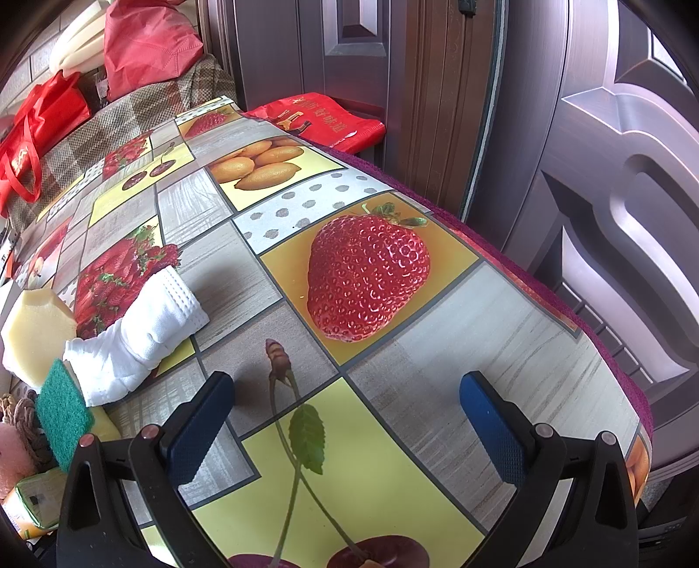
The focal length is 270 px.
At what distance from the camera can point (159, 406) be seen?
0.333 ft

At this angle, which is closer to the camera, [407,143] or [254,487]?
[254,487]

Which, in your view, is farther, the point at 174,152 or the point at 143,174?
the point at 174,152

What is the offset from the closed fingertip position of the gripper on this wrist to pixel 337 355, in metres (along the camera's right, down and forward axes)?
(-0.005, -0.010, -0.012)

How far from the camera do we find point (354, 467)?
9.0cm

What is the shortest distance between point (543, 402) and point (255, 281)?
16.2cm

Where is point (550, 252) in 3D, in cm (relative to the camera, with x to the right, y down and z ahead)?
(33.0, -7.0, 34.0)

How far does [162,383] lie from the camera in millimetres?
108

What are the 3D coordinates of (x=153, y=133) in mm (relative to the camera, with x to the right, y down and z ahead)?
(-352, -296, 327)

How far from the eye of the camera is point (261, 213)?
6.77 inches

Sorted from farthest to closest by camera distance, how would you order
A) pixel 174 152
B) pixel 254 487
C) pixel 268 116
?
1. pixel 268 116
2. pixel 174 152
3. pixel 254 487

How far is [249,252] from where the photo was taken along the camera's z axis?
0.154m

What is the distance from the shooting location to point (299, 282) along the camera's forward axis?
13.9cm

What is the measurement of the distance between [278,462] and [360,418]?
3.9 centimetres

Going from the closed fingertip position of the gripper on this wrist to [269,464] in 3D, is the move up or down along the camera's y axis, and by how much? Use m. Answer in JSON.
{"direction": "down", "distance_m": 0.032}

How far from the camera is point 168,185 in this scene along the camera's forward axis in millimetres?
220

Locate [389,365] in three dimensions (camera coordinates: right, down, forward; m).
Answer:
(0.019, 0.030, 0.113)

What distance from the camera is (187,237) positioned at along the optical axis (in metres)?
0.166

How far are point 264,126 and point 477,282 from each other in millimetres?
314

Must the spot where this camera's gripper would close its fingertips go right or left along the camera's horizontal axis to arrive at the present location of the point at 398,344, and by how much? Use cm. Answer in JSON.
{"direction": "right", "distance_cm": 2.2}

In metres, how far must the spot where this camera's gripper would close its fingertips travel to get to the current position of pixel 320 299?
0.038

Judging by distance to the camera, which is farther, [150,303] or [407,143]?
[407,143]

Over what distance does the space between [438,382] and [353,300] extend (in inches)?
2.20

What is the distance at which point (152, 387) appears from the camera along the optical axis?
0.351 ft

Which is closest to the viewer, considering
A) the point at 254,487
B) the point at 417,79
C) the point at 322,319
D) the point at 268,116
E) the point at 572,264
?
the point at 254,487

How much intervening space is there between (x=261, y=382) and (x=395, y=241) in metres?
0.103

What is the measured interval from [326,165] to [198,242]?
0.120m
